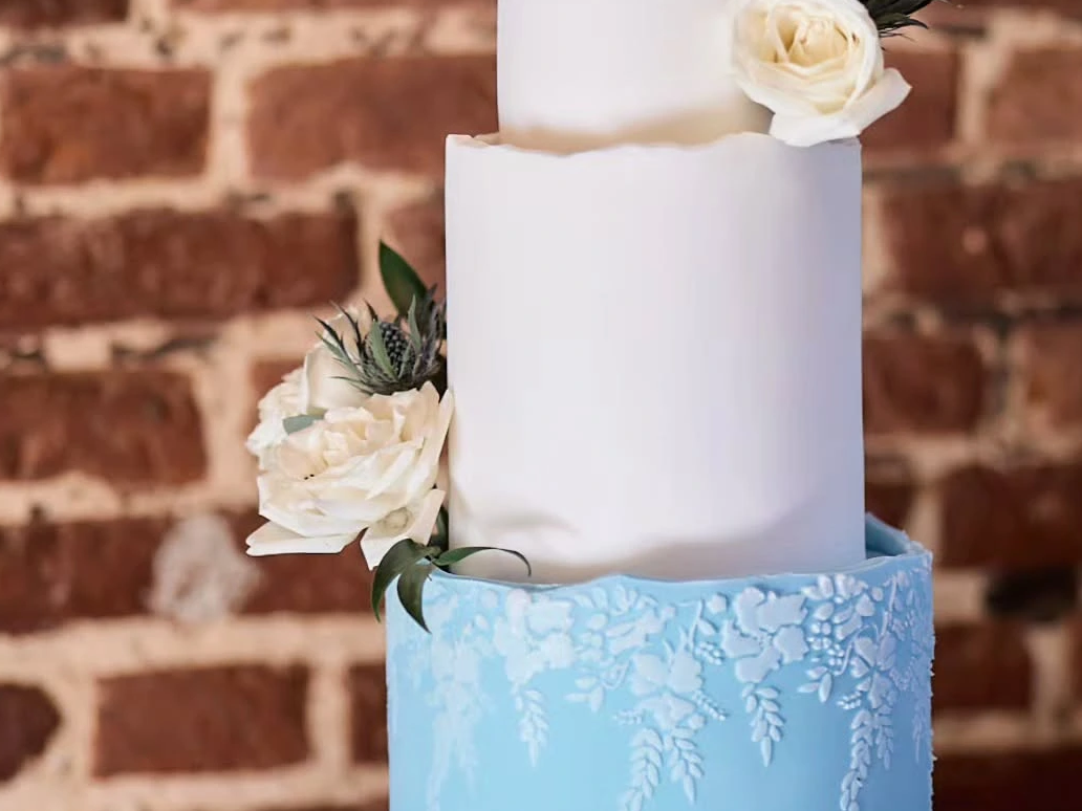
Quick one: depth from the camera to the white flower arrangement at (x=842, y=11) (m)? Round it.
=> 1.3
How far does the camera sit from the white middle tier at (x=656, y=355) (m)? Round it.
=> 1.3
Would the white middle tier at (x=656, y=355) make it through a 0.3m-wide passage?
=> yes
